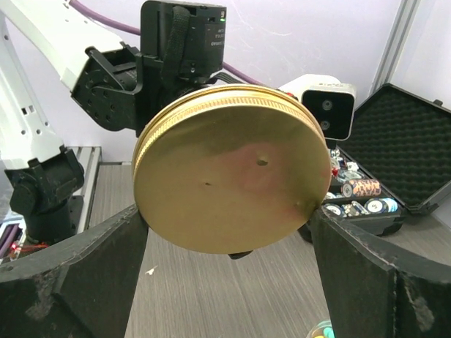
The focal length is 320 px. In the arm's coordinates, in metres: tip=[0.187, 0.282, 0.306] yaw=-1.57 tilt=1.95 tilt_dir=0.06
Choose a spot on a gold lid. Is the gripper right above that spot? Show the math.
Gold lid: pixel (233, 167)
Where the gripper would land: below the image
Gap right in the image: about -0.002 m
Gap up in the image: about -0.017 m (measured in the arm's xy plane; from this camera angle, the point appears above the landing spot)
Image right, in the arm's axes = (cos(yaw), sin(yaw)) = (cos(-1.57), sin(-1.57)) = (0.001, -1.000)
Image up, in the arm's axes = (-sin(yaw), cos(yaw)) = (1.000, 0.001)
Move = gap right * image right + gap up * image up = -0.002 * (0.001, -1.000) + (-0.017) * (1.000, 0.001) = (-0.017, 0.002) m
Goal = tip + move = (0.187, 0.282) + (-0.017, 0.002) = (0.170, 0.284) m
Distance to move = sqrt((-0.017)^2 + 0.002^2) = 0.017 m
Lined up (within 0.02 m)? 0.017 < 0.02, so yes
